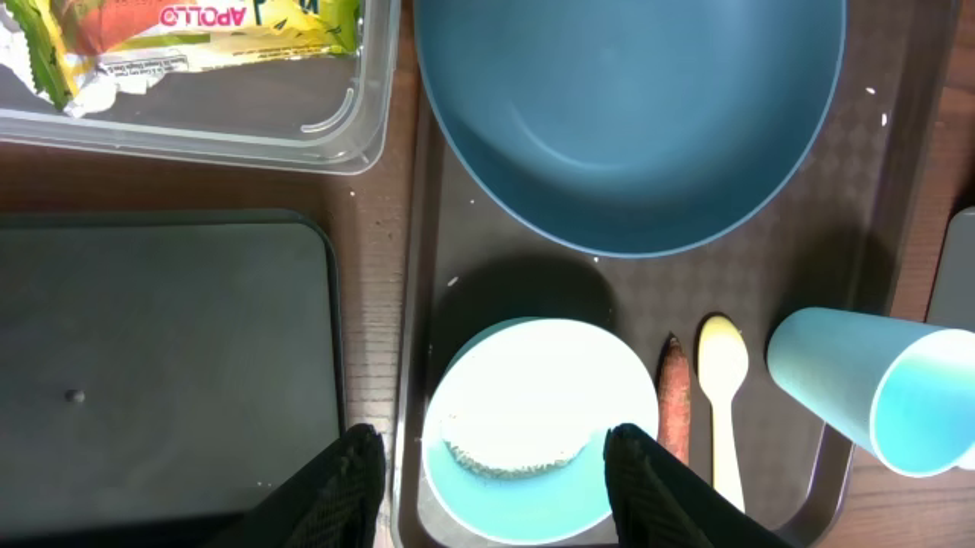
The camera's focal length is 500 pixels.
If only the right half of the picture were kept, would the part of the black tray @ [811, 256] be cropped out?
no
When the black tray @ [811, 256] is dragged toward the photo's centre, which side of it leads, right or left?
left
